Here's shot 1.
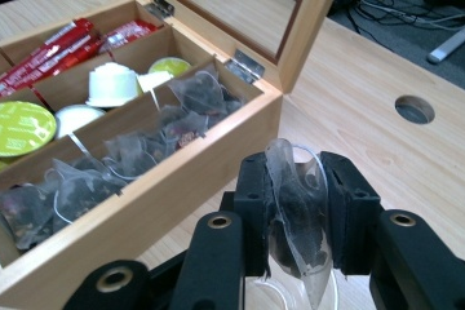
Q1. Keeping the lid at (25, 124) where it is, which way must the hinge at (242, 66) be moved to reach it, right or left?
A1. Left.

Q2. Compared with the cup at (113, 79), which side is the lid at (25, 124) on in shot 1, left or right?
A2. Left.

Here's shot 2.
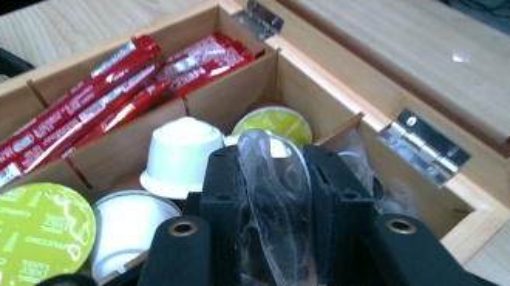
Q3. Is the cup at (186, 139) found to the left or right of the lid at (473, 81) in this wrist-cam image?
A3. Left.

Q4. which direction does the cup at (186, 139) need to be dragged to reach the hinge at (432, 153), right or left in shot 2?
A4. Right.

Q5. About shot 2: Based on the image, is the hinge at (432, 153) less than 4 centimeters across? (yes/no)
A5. Yes.

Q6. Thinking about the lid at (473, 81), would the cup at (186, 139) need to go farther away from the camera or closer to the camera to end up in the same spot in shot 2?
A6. Farther.

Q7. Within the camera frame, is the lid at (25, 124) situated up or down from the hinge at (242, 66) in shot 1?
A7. Down.

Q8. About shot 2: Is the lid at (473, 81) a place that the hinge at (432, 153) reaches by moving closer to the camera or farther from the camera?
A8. Farther.

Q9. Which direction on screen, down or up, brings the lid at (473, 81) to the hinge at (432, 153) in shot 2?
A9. Down.

